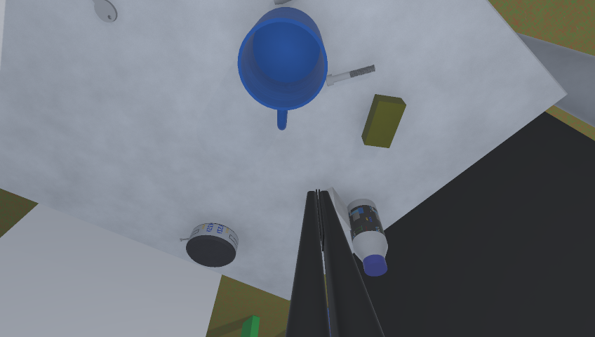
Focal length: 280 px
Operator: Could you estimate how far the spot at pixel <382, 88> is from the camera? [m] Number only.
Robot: 0.336
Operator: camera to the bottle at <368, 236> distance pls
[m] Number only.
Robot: 0.381
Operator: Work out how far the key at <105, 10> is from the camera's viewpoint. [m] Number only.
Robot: 0.288
